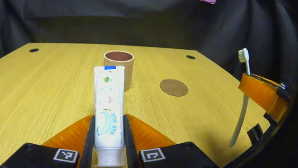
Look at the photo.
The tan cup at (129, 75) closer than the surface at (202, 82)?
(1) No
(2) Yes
(2) Yes
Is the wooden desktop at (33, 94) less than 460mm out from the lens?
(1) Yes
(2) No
(1) Yes
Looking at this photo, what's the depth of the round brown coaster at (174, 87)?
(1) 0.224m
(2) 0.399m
(2) 0.399m
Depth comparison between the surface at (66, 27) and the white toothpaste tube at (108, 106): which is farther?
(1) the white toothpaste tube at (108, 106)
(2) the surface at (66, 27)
(2) the surface at (66, 27)
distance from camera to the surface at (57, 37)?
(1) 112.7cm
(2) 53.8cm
(2) 53.8cm
